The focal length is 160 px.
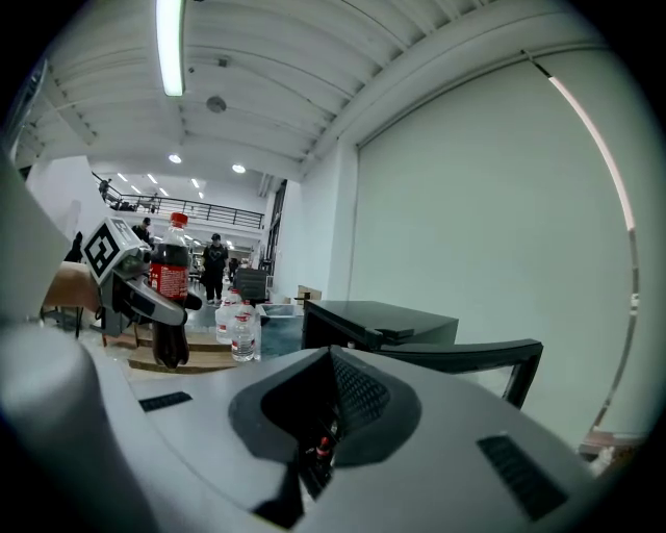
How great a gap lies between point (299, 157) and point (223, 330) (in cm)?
246.1

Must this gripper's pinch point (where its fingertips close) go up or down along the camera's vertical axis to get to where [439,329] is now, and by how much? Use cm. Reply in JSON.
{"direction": "down", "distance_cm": 8.0}

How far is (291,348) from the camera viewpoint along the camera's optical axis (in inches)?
42.72

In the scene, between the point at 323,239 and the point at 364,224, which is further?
the point at 323,239

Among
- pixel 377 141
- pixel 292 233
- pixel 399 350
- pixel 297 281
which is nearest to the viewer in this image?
pixel 399 350

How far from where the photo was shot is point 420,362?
0.172 m

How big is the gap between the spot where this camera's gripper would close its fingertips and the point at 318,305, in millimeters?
344

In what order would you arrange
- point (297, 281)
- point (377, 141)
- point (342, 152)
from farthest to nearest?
point (297, 281) > point (342, 152) > point (377, 141)

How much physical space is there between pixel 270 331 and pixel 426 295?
1014 millimetres

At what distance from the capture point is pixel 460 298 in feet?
2.054

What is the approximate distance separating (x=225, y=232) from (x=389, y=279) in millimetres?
6121

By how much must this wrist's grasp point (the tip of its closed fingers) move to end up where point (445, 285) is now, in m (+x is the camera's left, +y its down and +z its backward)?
(-0.577, 0.031, -0.587)

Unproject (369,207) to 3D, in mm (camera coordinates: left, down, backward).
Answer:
(-300, -501, -1212)

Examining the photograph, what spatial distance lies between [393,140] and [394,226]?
0.763m

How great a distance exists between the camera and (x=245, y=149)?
1.698m

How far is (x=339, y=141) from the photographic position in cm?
134.3

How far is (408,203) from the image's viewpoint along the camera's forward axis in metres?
0.914

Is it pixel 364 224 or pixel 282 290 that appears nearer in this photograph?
pixel 364 224

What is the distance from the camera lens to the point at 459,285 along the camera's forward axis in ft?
2.089

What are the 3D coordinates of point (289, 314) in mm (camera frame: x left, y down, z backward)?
(425, 449, -1480)

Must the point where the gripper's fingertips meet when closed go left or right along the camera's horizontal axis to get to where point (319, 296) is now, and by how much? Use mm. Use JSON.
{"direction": "left", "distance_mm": 107}

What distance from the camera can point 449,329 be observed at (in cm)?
32.7

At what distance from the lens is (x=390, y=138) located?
1.043 metres

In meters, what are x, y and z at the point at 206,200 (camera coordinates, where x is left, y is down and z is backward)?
(4.618, -2.514, -4.554)

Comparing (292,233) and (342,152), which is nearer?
(342,152)

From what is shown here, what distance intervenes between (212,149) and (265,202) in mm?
4340

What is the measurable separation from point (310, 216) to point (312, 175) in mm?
629
